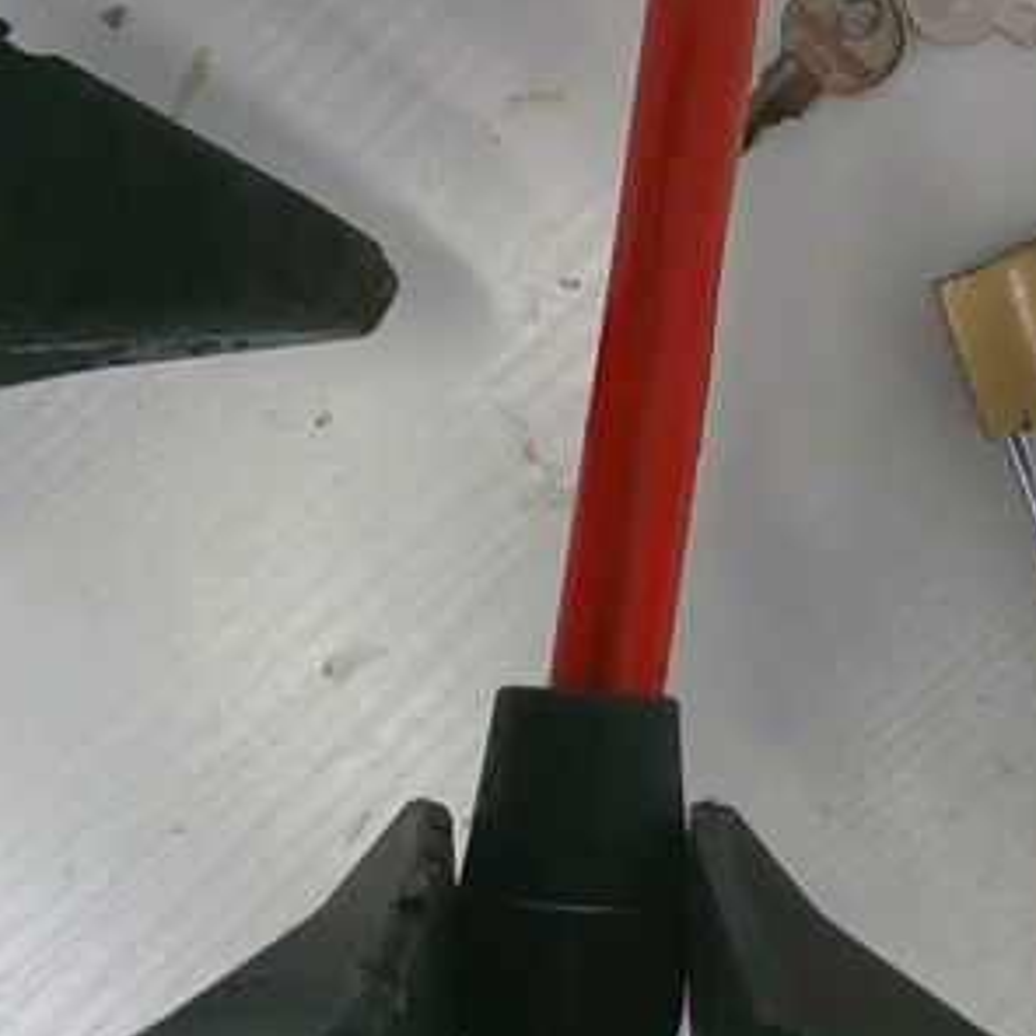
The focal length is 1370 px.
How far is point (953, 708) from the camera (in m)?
0.227
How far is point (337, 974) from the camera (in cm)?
9.5
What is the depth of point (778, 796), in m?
0.234
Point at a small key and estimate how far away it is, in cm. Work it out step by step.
Pixel: (845, 33)
Edges: (787, 5), (830, 93)
Apparent size = sqrt((830 - 787)^2 + (93 - 5)^2) = 98 px
True size ≈ 1.5 cm
Depth = focal length * true size / apparent size = 1370 * 1.5 / 98 = 21.0 cm
